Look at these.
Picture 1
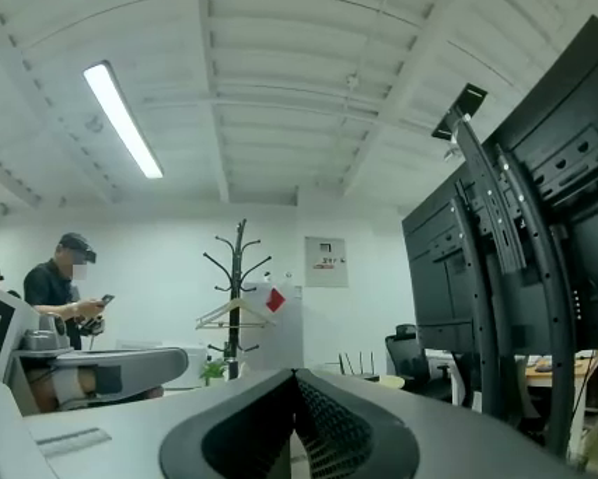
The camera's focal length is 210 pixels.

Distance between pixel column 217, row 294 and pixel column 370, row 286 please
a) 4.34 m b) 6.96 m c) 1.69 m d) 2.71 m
c
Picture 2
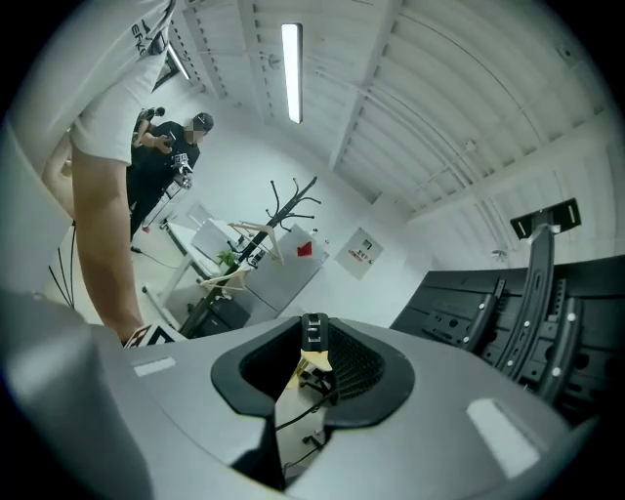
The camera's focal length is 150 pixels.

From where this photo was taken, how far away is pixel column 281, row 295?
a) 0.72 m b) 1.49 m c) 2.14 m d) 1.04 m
b
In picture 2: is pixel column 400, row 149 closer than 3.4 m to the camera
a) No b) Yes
b
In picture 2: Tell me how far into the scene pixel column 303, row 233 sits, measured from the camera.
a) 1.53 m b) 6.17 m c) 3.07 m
a
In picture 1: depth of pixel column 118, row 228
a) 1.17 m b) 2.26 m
b
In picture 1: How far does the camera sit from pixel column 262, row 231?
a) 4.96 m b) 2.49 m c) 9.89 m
b
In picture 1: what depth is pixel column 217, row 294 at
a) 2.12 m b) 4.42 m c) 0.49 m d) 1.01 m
a
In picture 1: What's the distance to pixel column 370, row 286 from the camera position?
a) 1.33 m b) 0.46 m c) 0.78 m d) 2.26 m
d
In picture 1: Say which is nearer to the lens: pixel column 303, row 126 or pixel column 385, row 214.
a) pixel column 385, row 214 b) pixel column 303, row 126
b
